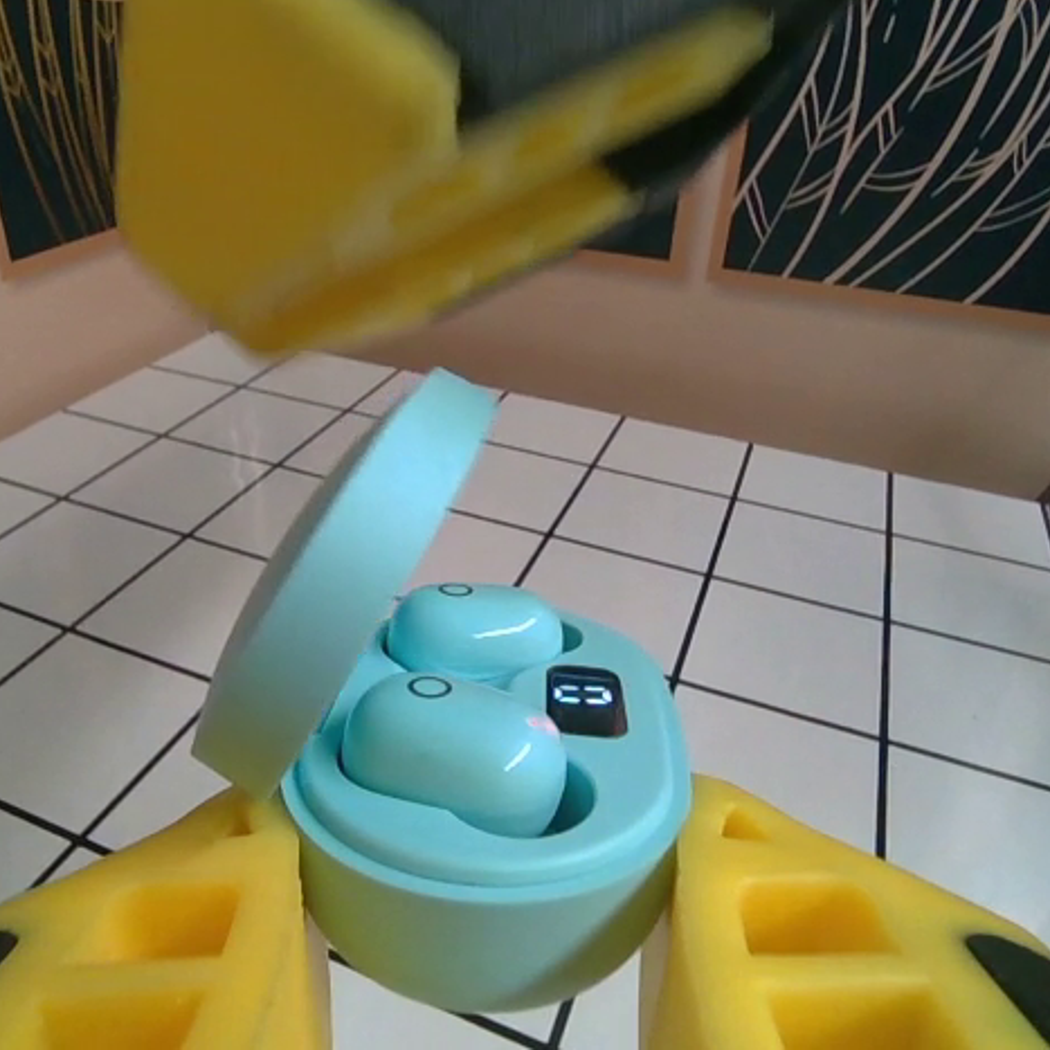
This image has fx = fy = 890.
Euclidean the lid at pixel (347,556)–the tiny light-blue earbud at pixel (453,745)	1.9 cm
